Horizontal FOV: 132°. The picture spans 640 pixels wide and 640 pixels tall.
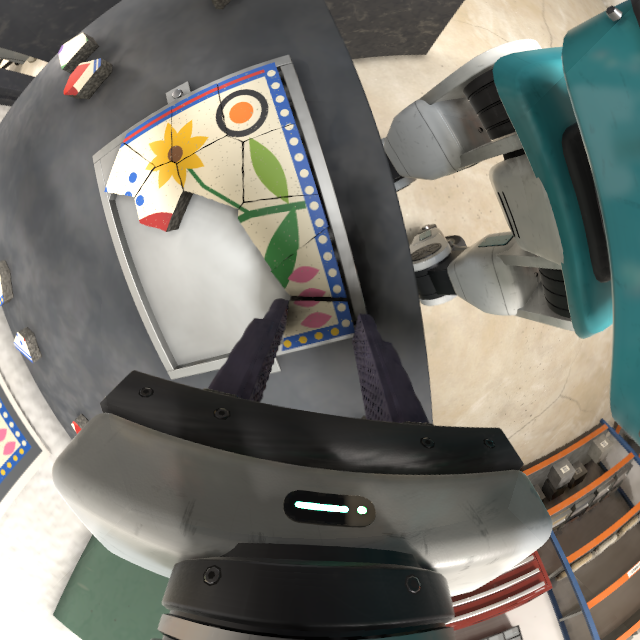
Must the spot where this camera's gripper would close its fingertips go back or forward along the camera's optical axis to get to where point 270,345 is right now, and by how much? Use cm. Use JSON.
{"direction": "back", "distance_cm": 7.4}

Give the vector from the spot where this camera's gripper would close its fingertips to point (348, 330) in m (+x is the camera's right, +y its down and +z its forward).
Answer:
(0.020, 0.007, -0.002)

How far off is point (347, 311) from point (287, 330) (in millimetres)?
47

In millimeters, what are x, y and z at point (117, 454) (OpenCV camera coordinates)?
(-45, 30, 45)

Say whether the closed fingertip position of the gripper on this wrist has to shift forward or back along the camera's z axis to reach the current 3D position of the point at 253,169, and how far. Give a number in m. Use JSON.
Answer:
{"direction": "back", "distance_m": 0.037}

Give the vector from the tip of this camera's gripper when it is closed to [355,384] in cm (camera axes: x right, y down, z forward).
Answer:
(3.3, 6.1, 5.4)

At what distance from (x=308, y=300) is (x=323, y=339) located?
0.032m

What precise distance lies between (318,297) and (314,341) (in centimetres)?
3.3

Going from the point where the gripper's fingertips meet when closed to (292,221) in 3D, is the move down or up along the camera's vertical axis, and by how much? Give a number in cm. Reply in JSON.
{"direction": "up", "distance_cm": 6.9}

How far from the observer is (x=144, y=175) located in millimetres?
170

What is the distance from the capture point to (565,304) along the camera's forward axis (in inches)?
10.95

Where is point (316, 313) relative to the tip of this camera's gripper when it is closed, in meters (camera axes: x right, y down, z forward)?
(-0.004, -0.006, -0.007)

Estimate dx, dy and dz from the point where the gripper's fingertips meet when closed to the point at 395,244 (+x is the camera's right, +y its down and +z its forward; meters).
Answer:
(0.060, -0.062, 0.006)

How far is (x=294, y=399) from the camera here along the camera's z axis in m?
0.271

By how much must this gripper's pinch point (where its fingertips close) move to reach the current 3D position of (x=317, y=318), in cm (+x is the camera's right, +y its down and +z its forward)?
(-0.3, -0.2, -0.5)

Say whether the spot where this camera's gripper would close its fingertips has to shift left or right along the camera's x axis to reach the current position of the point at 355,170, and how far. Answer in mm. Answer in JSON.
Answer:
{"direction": "right", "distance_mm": 26}

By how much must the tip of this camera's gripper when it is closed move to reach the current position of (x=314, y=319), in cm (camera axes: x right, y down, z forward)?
(-0.5, -0.1, -0.5)

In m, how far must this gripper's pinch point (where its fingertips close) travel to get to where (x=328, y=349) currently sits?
0.049

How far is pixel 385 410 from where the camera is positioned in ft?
0.347

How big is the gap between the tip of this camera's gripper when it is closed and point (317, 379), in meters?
0.077
